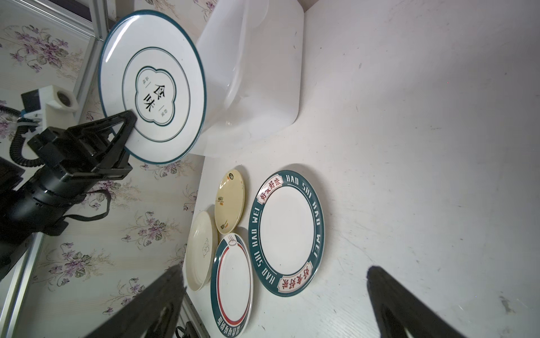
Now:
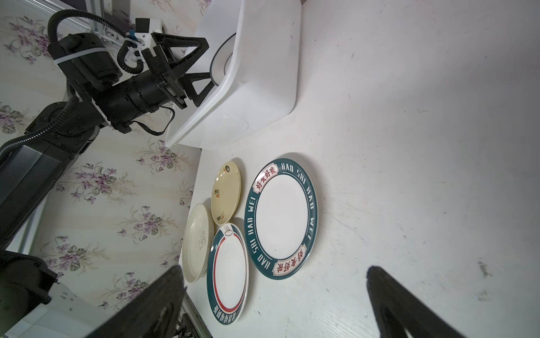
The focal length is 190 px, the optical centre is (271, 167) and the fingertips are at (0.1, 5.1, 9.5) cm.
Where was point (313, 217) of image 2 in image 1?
[320, 234]
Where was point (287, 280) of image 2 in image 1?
[293, 297]
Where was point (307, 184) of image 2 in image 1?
[313, 199]
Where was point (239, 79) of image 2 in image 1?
[241, 94]
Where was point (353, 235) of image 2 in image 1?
[361, 255]
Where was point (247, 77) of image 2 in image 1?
[249, 91]
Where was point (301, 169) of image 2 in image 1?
[307, 182]
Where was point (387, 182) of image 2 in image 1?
[398, 202]
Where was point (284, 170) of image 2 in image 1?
[289, 182]
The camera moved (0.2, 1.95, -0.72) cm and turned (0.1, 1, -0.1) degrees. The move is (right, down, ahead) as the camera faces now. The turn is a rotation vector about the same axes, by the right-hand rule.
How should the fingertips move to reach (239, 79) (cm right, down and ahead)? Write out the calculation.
In image 1: (241, 94)
Lens distortion: small, but non-square pixels can throw off triangulation
Depth by eye ≈ 27.1 cm
Right of the camera ≈ -4.6 cm
Down from the camera ≈ -11.7 cm
Offset = (right, down, depth) − fingertips = (-4.6, -11.7, 27.1) − (0.1, 5.1, 9.5) = (-4.7, -16.8, 17.6) cm
Would the fingertips close on that exact spot? no
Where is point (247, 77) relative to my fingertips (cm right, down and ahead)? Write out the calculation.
In image 1: (249, 91)
Lens distortion: small, but non-square pixels can throw off triangulation
Depth by eye ≈ 27.6 cm
Right of the camera ≈ -3.5 cm
Down from the camera ≈ -12.2 cm
Offset = (right, down, depth) − fingertips = (-3.5, -12.2, 27.6) − (0.1, 5.1, 9.5) = (-3.6, -17.3, 18.1) cm
Would the fingertips close on that exact spot? no
